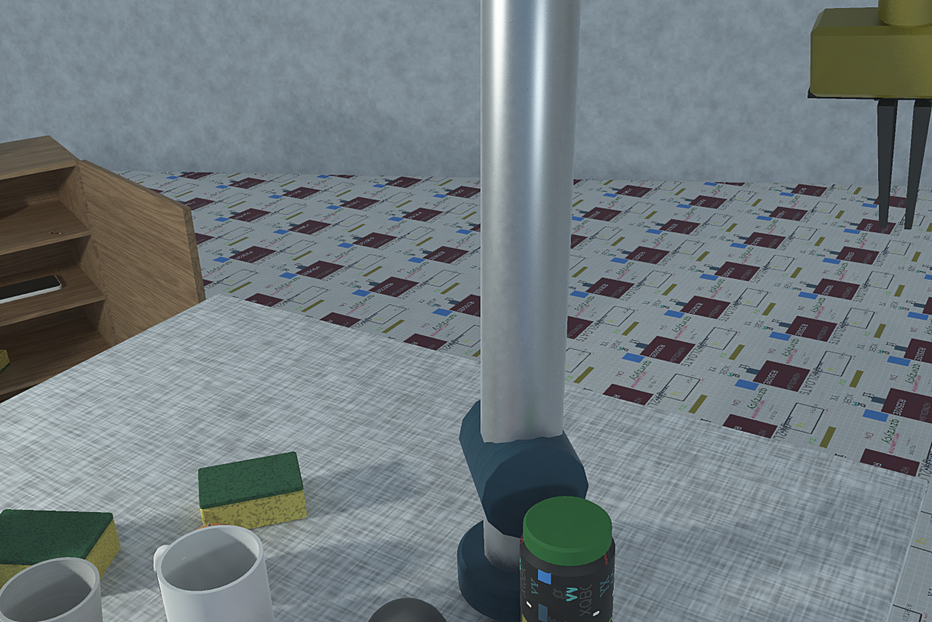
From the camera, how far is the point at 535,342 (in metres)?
0.665

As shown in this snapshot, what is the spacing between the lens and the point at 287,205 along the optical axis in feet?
12.280

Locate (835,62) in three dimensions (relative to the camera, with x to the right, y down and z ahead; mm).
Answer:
(251, -169, 641)

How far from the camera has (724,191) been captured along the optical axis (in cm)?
369.6

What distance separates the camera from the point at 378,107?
3928mm

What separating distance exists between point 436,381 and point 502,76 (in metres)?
0.570

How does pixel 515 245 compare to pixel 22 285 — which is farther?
pixel 22 285

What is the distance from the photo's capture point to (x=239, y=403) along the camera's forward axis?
1081mm

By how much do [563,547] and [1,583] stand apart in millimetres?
493

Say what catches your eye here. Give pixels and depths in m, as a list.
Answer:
- jar (566, 562): 0.628 m
- sponge (54, 539): 0.806 m

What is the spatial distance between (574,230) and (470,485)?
252.0cm

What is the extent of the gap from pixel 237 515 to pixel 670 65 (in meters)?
3.173

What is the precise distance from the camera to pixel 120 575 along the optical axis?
0.822 meters

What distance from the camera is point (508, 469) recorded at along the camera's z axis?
690 millimetres

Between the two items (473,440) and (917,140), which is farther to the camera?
(473,440)

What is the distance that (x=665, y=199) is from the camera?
364.3 cm

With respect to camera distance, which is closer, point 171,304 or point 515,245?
point 515,245

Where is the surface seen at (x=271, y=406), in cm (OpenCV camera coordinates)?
(-22.1, 10.9, 107.1)
